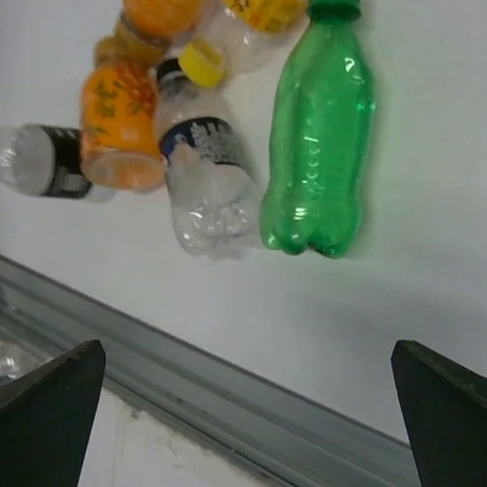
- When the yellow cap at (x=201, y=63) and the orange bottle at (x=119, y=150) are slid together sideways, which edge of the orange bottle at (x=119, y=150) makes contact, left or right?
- Right.
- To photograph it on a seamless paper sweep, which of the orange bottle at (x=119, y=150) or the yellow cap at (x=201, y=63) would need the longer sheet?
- The orange bottle.
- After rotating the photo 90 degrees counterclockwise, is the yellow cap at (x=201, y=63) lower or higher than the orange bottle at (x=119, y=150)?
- Higher.
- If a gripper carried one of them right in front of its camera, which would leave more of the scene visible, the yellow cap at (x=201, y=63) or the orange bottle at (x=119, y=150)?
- The yellow cap.
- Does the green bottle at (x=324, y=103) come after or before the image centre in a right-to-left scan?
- Before.
